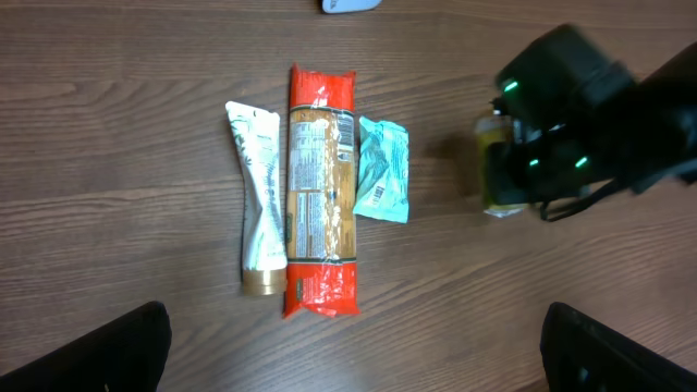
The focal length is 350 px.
The depth of the surface at [642, 169] is 9.5 in.
The surface at [537, 315] is at a depth of 20.6 in.
A straight line from the surface at [642, 169] to the surface at [530, 293] would be 13.2 in long.
Going straight from the surface at [157, 221] to the surface at [537, 315] covers 21.0 in.
The range from the camera to the surface at [530, 293] is 20.7 in.
